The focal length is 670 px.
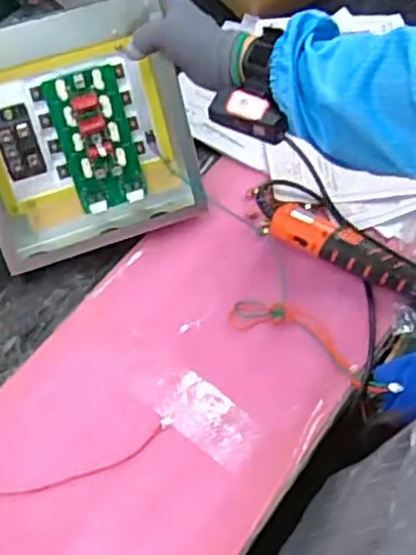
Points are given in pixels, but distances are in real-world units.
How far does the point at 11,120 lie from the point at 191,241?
0.757 feet

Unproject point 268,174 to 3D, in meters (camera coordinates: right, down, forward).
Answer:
(0.073, -0.123, 0.802)

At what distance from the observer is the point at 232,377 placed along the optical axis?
0.691 metres

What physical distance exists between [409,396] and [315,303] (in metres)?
0.135

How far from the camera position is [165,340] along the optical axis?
714mm

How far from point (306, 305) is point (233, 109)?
0.235 meters

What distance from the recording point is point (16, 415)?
673 millimetres

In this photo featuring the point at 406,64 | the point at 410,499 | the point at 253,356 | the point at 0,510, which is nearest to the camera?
the point at 410,499

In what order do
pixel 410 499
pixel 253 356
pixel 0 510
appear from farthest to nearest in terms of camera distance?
pixel 253 356
pixel 0 510
pixel 410 499

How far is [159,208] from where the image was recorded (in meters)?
0.792

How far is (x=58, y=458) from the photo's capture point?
2.160 feet

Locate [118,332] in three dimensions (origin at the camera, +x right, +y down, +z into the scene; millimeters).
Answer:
(-95, 58, 719)

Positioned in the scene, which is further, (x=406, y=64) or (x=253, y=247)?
(x=253, y=247)

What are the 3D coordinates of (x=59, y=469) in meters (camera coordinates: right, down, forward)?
(-0.140, 0.180, 0.653)

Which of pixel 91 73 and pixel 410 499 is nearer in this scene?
pixel 410 499

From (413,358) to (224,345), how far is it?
194mm

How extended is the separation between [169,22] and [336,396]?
40.5cm

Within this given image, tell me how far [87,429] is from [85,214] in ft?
0.780

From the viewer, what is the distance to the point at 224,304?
727 mm

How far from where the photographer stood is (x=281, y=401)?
2.219 ft

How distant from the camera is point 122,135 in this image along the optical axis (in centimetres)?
73.6

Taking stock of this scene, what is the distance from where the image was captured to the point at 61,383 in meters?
0.692

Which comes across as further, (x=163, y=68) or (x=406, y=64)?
(x=163, y=68)
